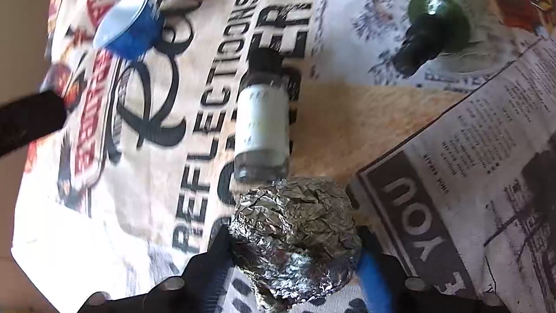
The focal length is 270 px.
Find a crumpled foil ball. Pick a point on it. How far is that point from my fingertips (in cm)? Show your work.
Where the fingertips would meet: at (293, 240), depth ≈ 12.9 cm
Crumpled foil ball: at (295, 227), depth ≈ 9.8 cm
Ahead = object depth - fingertip depth = 9.8 - 12.9 = -3.1 cm
Right of the fingertips ≈ 0.1 cm
Down from the fingertips ≈ -1.4 cm
Distance = √(ahead² + right² + down²) = √((-3.1)² + 0.1² + (-1.4)²) = 3.4 cm
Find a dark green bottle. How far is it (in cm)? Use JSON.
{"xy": [438, 14], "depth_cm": 10.7}
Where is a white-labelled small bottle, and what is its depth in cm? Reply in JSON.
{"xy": [262, 123], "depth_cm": 12.3}
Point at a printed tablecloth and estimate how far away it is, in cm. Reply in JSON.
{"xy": [516, 149], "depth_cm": 11.0}
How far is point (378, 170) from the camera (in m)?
0.129
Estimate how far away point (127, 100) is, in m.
0.195
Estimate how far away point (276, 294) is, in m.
0.101
